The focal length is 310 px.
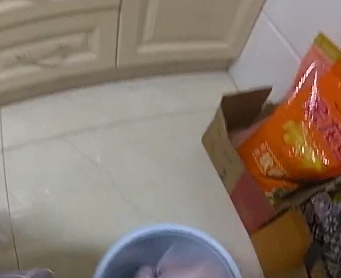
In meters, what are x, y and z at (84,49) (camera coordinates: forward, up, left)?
(0.806, 0.255, 0.227)

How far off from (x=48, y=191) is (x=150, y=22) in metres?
0.526

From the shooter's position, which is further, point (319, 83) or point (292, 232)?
point (319, 83)

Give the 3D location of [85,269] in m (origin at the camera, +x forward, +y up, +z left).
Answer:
(0.663, -0.302, 0.202)

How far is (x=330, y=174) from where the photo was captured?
2.097 ft

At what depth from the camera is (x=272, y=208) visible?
0.625 metres

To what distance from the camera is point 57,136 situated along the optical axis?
84.5 cm

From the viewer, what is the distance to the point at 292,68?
0.807m

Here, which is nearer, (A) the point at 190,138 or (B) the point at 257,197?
(B) the point at 257,197

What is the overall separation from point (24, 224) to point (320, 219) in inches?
26.77

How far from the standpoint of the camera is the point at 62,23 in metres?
0.706

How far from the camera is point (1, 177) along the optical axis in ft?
2.451

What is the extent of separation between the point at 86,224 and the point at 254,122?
0.573m

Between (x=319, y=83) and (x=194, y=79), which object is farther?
(x=194, y=79)

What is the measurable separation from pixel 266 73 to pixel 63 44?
58.9 centimetres

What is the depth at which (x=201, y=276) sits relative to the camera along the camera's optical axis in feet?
1.891

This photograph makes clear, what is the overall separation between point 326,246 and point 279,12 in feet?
2.057

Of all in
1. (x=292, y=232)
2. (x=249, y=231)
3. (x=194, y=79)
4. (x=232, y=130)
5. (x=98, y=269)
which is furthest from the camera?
(x=194, y=79)

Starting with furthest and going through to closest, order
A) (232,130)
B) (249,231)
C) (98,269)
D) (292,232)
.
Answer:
1. (232,130)
2. (249,231)
3. (292,232)
4. (98,269)

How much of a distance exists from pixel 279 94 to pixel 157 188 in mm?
456

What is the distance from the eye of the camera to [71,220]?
2.371 feet

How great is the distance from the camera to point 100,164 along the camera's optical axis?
0.824 meters

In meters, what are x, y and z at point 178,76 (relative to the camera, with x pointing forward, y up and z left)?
(1.062, 0.217, -0.029)
